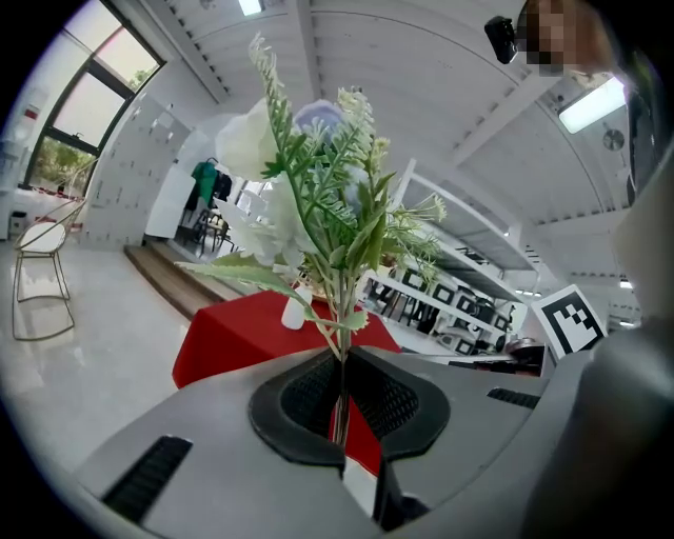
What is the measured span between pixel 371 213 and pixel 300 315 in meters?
0.366

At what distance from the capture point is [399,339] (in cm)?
120.8

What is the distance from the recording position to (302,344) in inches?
14.05

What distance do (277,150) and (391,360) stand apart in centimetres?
15.4

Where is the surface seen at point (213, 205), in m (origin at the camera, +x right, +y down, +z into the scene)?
(-2.362, -1.141, 2.367)

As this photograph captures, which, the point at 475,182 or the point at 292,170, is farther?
the point at 475,182

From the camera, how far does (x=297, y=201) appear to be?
0.097 m

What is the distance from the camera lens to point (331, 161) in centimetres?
9.5

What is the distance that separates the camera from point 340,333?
0.334ft

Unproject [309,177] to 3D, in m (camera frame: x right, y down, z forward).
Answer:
(-0.021, -0.060, 0.096)

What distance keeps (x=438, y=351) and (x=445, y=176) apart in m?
2.122

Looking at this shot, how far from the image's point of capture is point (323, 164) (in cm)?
9.6

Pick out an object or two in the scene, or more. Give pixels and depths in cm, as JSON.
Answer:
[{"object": "stems", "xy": [342, 358], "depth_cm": 9.8}]

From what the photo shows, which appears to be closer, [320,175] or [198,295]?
[320,175]

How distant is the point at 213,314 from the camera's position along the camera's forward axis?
291 mm

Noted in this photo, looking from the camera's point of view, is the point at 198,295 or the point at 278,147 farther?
the point at 198,295

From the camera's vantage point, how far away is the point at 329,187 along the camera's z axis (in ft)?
0.322
